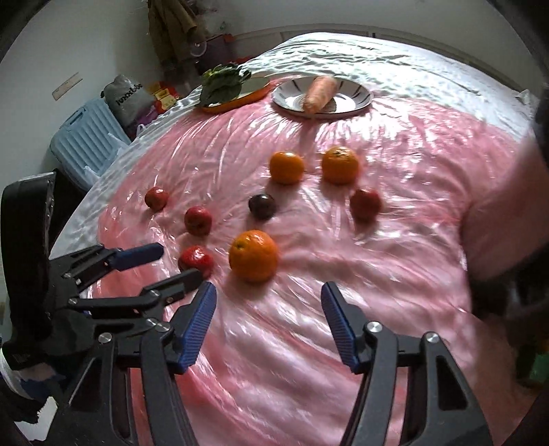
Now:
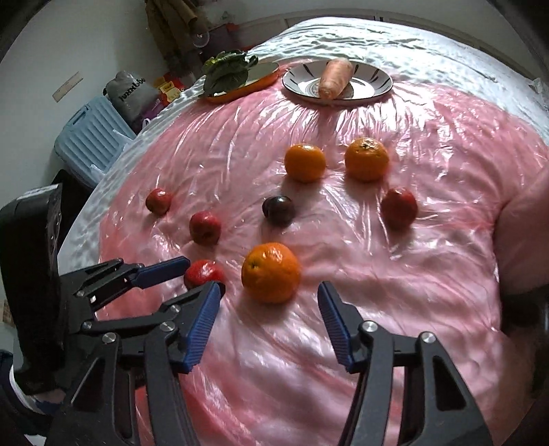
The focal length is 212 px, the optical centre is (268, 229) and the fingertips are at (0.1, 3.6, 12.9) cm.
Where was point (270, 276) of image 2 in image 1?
[253, 255]
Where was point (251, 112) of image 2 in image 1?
[242, 123]
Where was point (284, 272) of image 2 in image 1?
[264, 252]
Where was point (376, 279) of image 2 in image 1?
[344, 260]
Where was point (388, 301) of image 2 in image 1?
[355, 279]
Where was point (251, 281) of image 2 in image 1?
[236, 259]
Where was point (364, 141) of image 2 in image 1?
[337, 149]
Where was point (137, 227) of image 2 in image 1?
[135, 221]
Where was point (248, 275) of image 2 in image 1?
[234, 254]
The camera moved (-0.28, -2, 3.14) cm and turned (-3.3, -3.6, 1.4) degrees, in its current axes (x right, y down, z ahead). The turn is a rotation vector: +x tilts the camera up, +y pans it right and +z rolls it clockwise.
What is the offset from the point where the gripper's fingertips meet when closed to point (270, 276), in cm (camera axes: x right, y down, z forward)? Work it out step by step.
Same point in image 1: (253, 255)
Lens distortion: small
Without the rotation = (253, 255) rotated by (3.3, 3.6, -1.4) degrees = (267, 243)
Disparity in y = 243 - 276 = -33 px
Pixels from centre = 243 - 229 = 14 px
Depth = (focal length * move down - pixels from centre * move ahead) / disparity = (212 * (-2) - 14 * 3.14) / (-33) = (-424 - 43.96) / (-33) = -467.96 / (-33) = 14.2 cm
Right of the camera = (x - centre x) * depth / focal length = (270 - 268) * 14.2 / 212 = 0.1 cm
Down from the camera = (y - centre y) * depth / focal length = (276 - 229) * 14.2 / 212 = 3.1 cm
Offset = (right, down, depth) - fingertips = (0.1, 3.1, 14.2) - (0.1, 3.6, 12.9) = (0.0, -0.5, 1.3) cm
Between the fingers? maybe
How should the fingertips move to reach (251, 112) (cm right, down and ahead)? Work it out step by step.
Same point in image 1: (242, 123)
Lens distortion: too large to triangulate
Estimated depth ~ 27.4 cm
Right of the camera ~ -2.5 cm
Down from the camera ~ -17.1 cm
Offset = (right, down, depth) - fingertips = (-2.5, -17.1, 27.4) - (0.1, 3.6, 12.9) = (-2.6, -20.7, 14.5) cm
Between the fingers? no
